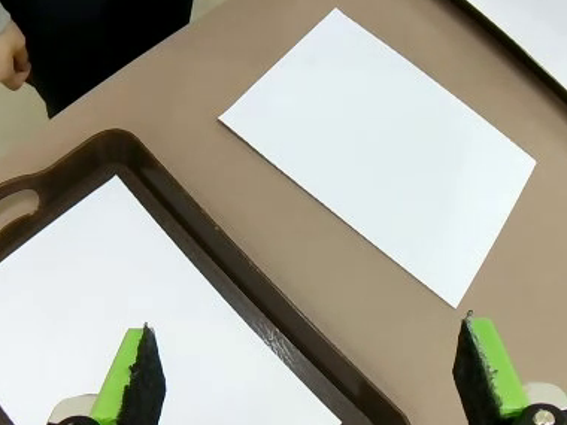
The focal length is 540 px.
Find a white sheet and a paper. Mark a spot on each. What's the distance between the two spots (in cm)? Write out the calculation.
White sheet: pixel (42, 322), depth ≈ 41.1 cm
Paper: pixel (379, 143), depth ≈ 55.4 cm
Difference in the image plane ≈ 34.0 cm
Depth difference = 55.4 − 41.1 = 14.3 cm
Straight-line distance = √(difference in the image plane² + depth difference²) = √(34.0² + 14.3²) = 36.9 cm
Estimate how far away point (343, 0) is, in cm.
62.8
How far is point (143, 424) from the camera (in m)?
0.12
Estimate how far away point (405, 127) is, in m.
0.57
